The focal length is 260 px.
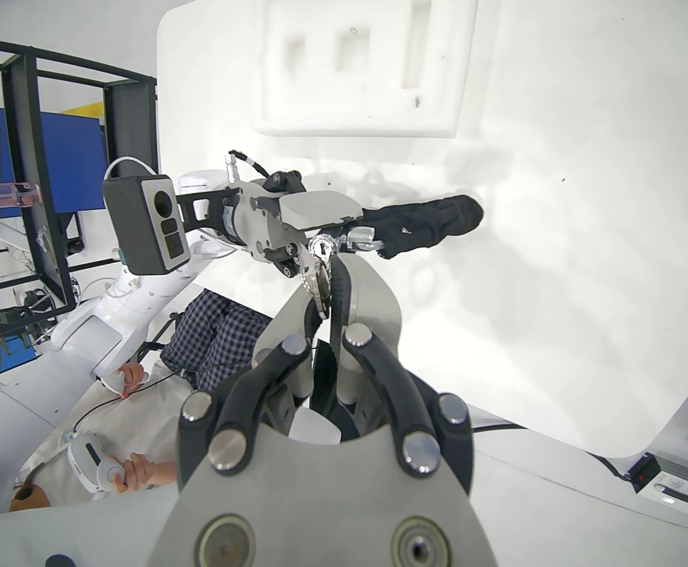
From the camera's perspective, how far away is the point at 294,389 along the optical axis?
0.271ft

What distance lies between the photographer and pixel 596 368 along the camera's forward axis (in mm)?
301

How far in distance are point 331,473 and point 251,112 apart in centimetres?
53.7

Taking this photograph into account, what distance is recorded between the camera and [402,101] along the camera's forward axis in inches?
12.03

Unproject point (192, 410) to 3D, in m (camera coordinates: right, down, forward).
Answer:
(-0.038, 0.037, 0.068)

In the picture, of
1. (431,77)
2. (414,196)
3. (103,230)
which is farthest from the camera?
(103,230)

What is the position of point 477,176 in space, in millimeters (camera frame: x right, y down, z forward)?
(181, -123, 316)

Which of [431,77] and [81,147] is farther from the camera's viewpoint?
[81,147]

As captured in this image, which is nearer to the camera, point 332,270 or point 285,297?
point 332,270

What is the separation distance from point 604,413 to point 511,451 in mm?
1040

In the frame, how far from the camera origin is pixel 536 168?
28.3 cm

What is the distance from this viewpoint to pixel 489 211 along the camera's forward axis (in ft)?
1.047

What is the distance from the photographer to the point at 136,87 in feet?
3.103

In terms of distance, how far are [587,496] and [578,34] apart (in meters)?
1.611

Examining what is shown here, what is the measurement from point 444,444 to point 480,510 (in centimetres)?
178.9

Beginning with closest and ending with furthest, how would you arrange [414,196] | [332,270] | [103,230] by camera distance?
[332,270] → [414,196] → [103,230]

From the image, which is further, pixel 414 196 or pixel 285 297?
pixel 285 297

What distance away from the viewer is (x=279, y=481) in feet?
0.174

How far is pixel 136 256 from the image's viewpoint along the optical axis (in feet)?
0.573

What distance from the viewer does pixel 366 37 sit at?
1.002 feet

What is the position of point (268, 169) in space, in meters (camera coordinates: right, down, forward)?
(-0.120, -0.190, 0.466)

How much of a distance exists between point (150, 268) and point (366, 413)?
6.92 inches
